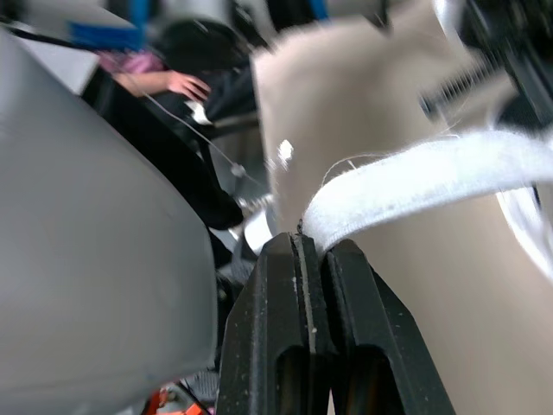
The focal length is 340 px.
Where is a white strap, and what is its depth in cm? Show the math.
Position in the image: (416, 187)
Edges: (417, 145), (435, 206)
Span in pixels = sqrt((435 - 417)^2 + (206 - 145)^2) = 64 px
True span ≈ 1.5 cm
Depth = focal length * true span / span in pixels = 340 * 1.5 / 64 = 8.0 cm
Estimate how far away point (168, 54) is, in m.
0.231
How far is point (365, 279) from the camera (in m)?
0.067
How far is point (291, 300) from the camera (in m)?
0.062
